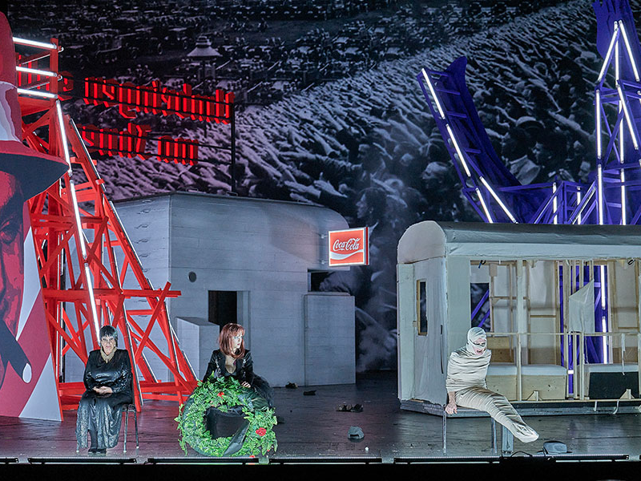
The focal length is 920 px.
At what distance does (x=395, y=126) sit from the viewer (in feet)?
109

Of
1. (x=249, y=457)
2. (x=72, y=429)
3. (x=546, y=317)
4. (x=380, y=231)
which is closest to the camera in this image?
(x=249, y=457)

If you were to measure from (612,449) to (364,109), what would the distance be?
24.9 metres

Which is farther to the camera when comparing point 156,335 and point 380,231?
point 380,231

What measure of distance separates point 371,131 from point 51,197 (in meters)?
19.4

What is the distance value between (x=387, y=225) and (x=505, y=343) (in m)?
16.8

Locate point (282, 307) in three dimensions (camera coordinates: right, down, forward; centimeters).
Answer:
(-85, 150, 2062)

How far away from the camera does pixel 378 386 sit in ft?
69.5

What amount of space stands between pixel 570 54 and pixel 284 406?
21.8 meters

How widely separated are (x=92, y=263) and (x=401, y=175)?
62.8ft

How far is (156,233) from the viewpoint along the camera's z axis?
743 inches

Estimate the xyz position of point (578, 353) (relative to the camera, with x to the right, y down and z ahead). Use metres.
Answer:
(4.03, 1.76, 14.39)

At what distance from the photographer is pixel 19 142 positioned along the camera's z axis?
13.4 m

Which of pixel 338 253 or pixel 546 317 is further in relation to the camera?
pixel 338 253

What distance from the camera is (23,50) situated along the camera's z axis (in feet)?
112

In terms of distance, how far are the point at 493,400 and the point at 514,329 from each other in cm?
653

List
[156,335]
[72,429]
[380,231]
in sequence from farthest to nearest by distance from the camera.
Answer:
[380,231], [156,335], [72,429]

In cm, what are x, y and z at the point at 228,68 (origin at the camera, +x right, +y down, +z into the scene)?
(-342, -641, 3444)

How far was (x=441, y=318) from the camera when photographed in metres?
12.8

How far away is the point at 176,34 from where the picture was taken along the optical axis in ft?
113

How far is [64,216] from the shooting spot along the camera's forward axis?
14687 millimetres

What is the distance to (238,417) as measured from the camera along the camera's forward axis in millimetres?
8750

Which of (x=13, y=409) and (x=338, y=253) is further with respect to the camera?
(x=338, y=253)
